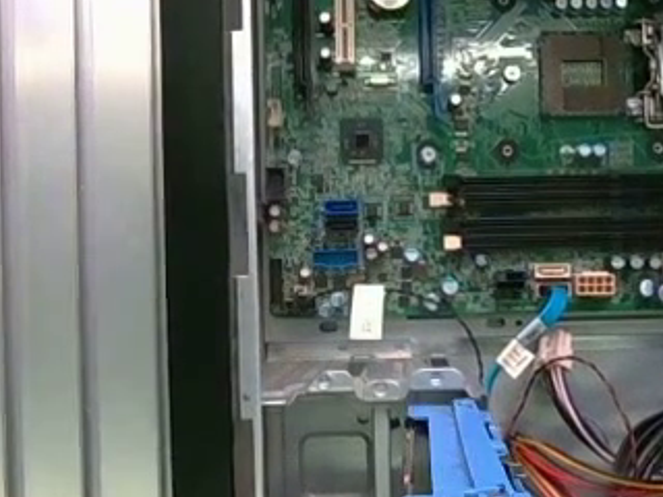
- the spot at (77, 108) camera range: 440 mm
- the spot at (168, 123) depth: 256 mm
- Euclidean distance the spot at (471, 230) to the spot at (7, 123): 246 mm
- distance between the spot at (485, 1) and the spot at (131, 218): 211 mm
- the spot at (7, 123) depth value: 443 mm
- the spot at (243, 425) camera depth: 255 mm
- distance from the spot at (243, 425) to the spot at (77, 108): 247 mm
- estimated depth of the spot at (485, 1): 406 mm
